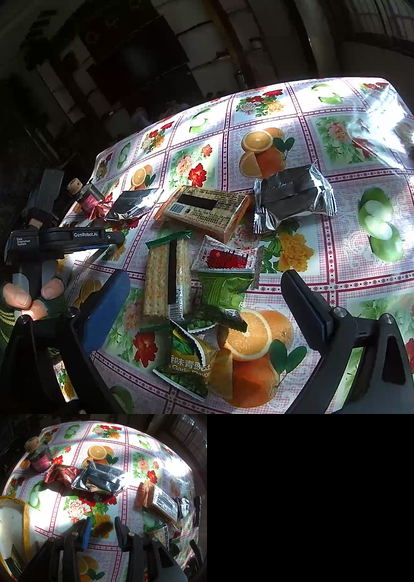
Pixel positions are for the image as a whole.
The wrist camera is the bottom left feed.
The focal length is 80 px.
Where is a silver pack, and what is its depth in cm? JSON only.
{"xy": [99, 478], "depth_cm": 12.9}
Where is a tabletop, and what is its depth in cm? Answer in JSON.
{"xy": [129, 504], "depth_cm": 14.4}
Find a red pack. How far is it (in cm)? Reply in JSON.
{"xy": [62, 474], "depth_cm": 11.8}
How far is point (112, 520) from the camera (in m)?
0.131
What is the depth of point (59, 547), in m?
0.061
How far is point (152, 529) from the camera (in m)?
0.117
